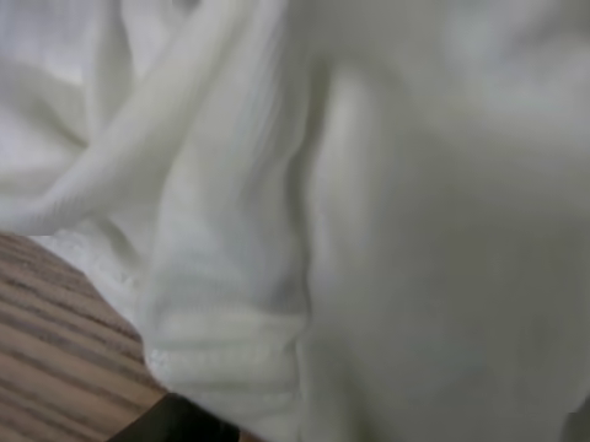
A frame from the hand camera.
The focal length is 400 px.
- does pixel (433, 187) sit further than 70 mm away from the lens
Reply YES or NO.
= YES.
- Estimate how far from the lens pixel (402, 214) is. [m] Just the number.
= 0.091
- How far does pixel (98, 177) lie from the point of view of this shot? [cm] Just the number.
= 9.0
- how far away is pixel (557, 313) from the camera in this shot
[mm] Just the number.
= 92
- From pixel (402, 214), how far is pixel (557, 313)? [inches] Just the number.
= 1.8
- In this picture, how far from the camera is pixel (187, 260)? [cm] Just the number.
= 9.3
